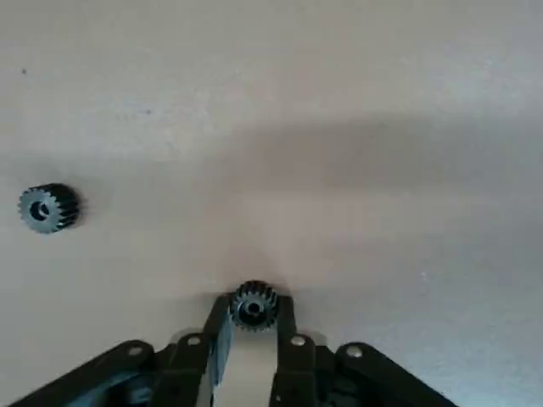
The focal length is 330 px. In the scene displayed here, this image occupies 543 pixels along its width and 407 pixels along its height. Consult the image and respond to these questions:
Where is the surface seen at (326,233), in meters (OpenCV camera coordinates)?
(0.024, 0.012, 0.152)

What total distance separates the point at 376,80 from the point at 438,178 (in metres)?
0.050

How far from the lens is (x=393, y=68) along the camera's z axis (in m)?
0.136

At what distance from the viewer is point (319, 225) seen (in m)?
0.151

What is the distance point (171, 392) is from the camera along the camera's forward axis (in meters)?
0.078

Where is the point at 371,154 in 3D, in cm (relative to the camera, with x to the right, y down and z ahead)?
(4.3, -2.3, 14.3)

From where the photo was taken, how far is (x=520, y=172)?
142 mm

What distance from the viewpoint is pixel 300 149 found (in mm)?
145

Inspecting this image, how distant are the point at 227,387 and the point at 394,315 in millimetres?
93

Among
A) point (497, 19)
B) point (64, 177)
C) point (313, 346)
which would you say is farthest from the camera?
point (64, 177)

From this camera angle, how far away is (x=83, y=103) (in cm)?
14.5

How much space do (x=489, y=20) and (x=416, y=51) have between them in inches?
1.18

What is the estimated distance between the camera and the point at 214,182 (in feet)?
0.490

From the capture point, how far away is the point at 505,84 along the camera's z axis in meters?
0.135

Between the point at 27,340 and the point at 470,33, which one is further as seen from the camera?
the point at 27,340

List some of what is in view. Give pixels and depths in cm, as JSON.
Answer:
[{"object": "small dark toothed gear", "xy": [252, 306], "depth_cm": 15.0}]

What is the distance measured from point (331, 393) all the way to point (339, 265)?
64 mm
